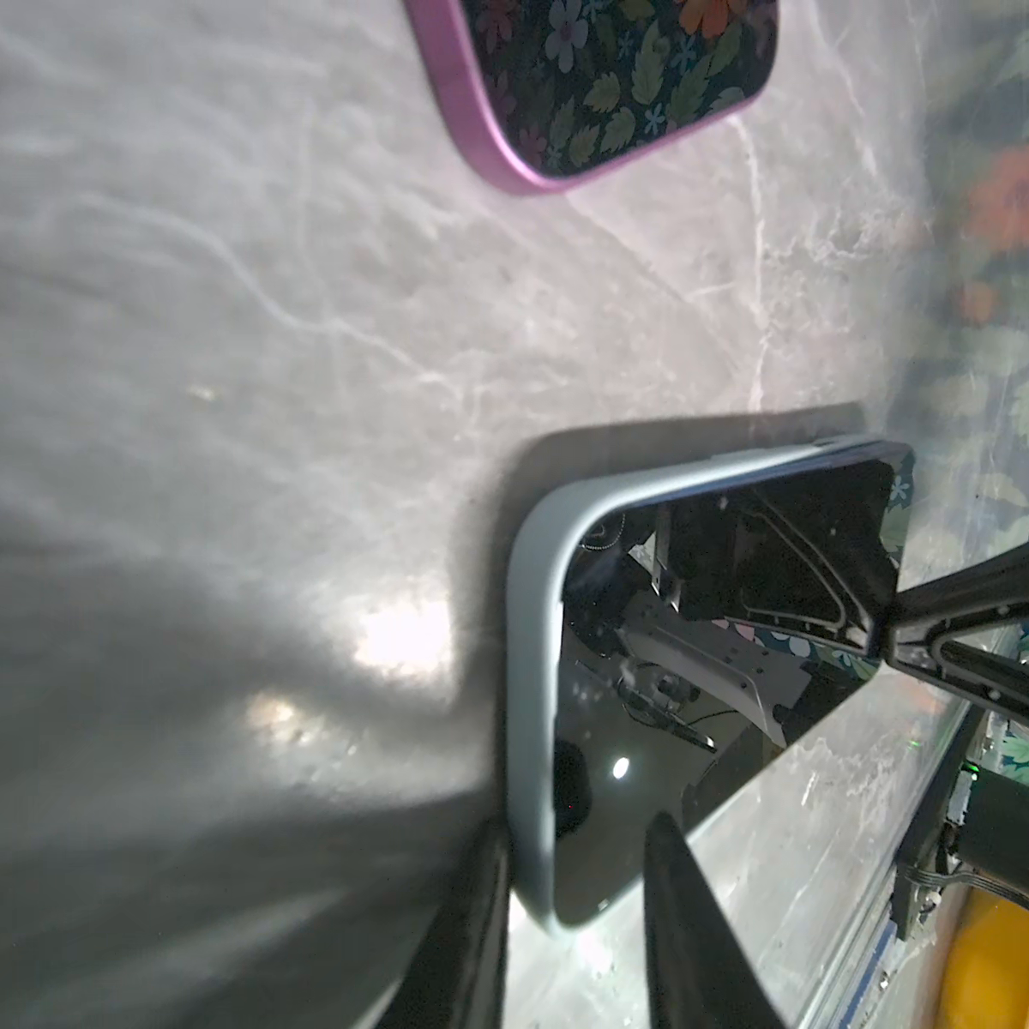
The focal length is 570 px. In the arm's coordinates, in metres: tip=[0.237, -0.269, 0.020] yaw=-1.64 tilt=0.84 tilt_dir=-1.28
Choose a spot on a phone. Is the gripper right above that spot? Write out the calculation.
Phone: pixel (567, 83)
Spot straight below the gripper: (573, 846)
Gap right in the picture ≈ -0.002 m
Gap up in the picture ≈ 0.105 m
Picture right, in the arm's axes = (cos(yaw), sin(yaw)) = (cos(-1.64), sin(-1.64)) = (-0.069, -0.998)
Picture up, in the arm's axes = (-sin(yaw), cos(yaw)) = (0.998, -0.069)
Move = gap right × picture right + gap up × picture up = -0.002 × (-0.069, -0.998) + 0.105 × (0.998, -0.069) = (0.105, -0.005) m
Goal = tip + move = (0.237, -0.269) + (0.105, -0.005) = (0.342, -0.274) m
Length of the move = √(0.105² + (-0.005)²) = 0.105 m
Lined up (within 0.02 m)? 0.105 ≥ 0.02, so no
